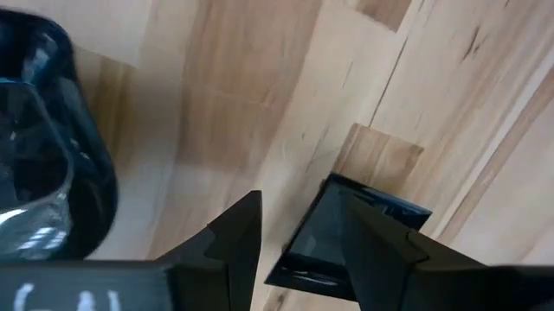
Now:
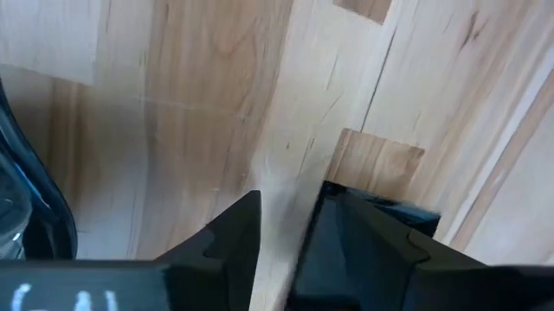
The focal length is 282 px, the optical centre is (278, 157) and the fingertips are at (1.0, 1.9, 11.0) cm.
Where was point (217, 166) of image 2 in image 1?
[239, 149]
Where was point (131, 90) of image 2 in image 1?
[170, 74]
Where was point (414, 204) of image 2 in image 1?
[409, 199]
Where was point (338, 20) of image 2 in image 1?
[358, 26]
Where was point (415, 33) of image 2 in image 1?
[423, 43]
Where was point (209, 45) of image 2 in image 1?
[243, 39]
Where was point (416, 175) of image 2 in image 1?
[414, 172]
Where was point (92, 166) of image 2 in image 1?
[128, 141]
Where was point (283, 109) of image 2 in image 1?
[302, 102]
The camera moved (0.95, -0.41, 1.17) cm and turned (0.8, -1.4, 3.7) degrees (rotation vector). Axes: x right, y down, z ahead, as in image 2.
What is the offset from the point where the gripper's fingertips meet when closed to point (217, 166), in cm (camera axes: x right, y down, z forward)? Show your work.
Same point in image 1: (239, 149)
Lens distortion: small
Corrected for the turn = (239, 149) rotated by (-0.8, 1.4, -3.7) degrees = (246, 155)
Disparity in x = 246 - 217 = 29 px
Pixels from centre = 246 - 278 = -32 px
Depth = (focal length × move right - pixels from centre × move ahead) / disparity = (282 × 0.95 - (-32) × 1.17) / 29 = (267.9 - (-37.44)) / 29 = 305.34 / 29 = 10.5 cm
Right of the camera = (x - centre x) × depth / focal length = (217 - 278) × 10.5 / 282 = -2.3 cm
Down from the camera = (y - centre y) × depth / focal length = (166 - 157) × 10.5 / 282 = 0.3 cm
Offset = (right, down, depth) - fingertips = (-2.3, 0.3, 10.5) - (1.0, 1.9, 11.0) = (-3.3, -1.6, -0.5) cm
Between the fingers? maybe
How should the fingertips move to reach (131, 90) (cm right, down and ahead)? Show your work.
Same point in image 1: (170, 74)
Lens distortion: small
Corrected for the turn = (170, 74) rotated by (-0.8, 1.4, -3.7) degrees = (173, 86)
Disparity in x = 173 - 131 = 42 px
Pixels from centre = 173 - 278 = -105 px
Depth = (focal length × move right - pixels from centre × move ahead) / disparity = (282 × 0.95 - (-105) × 1.17) / 42 = (267.9 - (-122.85)) / 42 = 390.75 / 42 = 9.3 cm
Right of the camera = (x - centre x) × depth / focal length = (131 - 278) × 9.3 / 282 = -4.8 cm
Down from the camera = (y - centre y) × depth / focal length = (90 - 157) × 9.3 / 282 = -2.2 cm
Offset = (right, down, depth) - fingertips = (-4.8, -2.2, 9.3) - (1.0, 1.9, 11.0) = (-5.8, -4.1, -1.7) cm
Between the fingers? no
